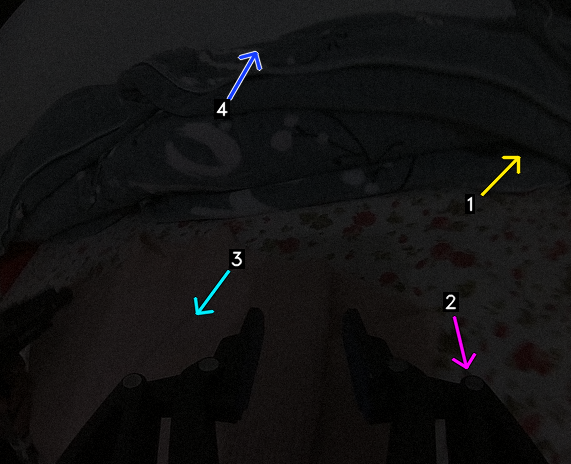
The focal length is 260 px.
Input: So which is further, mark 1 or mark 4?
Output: Mark 4
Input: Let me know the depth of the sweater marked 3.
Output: 186 millimeters
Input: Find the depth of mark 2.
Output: 108 millimeters
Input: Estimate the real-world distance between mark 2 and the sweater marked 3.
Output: 189 millimeters
